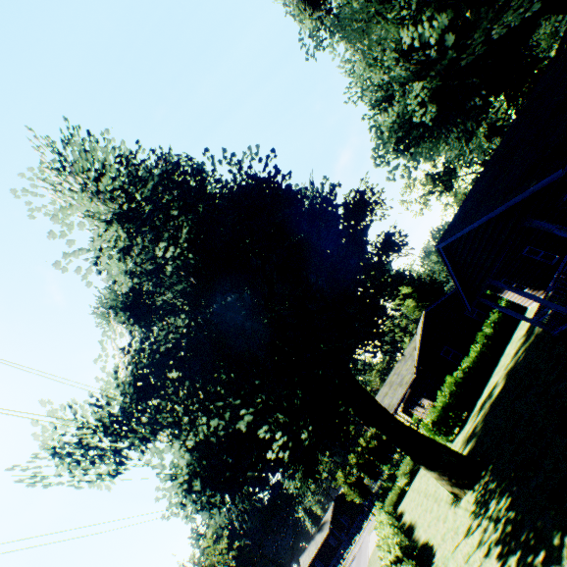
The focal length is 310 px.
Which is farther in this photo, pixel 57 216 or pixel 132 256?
pixel 132 256

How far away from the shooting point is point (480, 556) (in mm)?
9915

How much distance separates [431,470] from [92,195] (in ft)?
61.3

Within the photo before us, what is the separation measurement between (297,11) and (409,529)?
37729 millimetres

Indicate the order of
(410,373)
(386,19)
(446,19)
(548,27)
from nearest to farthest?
1. (386,19)
2. (446,19)
3. (410,373)
4. (548,27)

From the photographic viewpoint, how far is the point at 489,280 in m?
14.1

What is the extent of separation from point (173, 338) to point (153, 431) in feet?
11.9

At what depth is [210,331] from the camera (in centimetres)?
1092

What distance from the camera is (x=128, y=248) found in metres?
10.8

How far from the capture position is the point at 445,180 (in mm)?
51673

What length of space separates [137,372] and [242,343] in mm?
4946

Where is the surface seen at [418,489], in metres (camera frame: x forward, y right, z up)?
(26.31, 11.12, -17.06)

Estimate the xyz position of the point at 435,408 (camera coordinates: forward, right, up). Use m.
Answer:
(25.85, 12.27, -10.19)

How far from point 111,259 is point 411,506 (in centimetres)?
2814

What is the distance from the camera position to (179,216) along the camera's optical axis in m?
12.5

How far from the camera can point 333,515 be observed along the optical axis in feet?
213

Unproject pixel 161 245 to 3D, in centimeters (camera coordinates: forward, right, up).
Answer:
(1089, -430, 132)

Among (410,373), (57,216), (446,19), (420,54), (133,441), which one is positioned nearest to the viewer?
(57,216)

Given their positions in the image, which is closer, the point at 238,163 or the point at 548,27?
the point at 238,163

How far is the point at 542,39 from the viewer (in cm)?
4317

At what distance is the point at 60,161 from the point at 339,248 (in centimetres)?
1295

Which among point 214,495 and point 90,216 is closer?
point 90,216

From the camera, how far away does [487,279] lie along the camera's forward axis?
14087 millimetres
